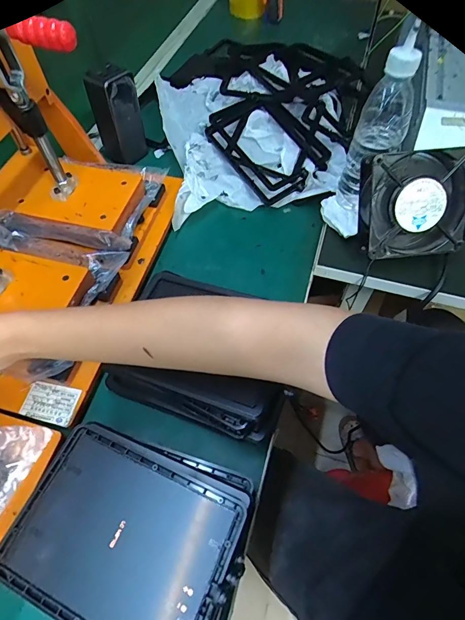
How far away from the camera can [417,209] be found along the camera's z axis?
422mm

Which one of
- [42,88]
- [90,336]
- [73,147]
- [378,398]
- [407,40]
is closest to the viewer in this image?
[378,398]

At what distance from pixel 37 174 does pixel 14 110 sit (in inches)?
4.79

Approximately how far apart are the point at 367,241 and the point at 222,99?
1.177ft

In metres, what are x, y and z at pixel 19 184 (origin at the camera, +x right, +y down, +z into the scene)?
(-0.283, -0.167, 0.483)

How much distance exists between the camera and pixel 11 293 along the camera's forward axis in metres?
0.40

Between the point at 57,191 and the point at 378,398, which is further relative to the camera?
the point at 57,191

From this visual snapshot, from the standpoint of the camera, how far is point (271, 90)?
1.893 ft

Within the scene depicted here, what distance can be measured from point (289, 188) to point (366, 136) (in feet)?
0.40

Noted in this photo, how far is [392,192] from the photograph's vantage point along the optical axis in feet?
1.42

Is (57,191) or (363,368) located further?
(57,191)

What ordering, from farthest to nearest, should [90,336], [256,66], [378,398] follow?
[256,66] > [90,336] > [378,398]

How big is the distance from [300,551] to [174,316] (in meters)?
0.37

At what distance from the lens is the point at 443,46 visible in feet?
1.75

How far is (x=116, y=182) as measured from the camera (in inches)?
19.08

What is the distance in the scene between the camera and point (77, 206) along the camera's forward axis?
46.0 centimetres

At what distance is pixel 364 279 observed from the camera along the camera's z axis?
468 millimetres

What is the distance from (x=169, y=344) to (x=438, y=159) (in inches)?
15.06

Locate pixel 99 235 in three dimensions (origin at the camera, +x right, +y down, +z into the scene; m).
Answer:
(-0.153, -0.086, 0.420)

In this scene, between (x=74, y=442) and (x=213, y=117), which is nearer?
(x=74, y=442)

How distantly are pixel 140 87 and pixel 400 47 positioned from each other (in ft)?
1.61

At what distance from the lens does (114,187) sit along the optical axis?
48.0 centimetres

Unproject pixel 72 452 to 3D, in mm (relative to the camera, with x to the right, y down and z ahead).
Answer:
(-137, 123, 313)
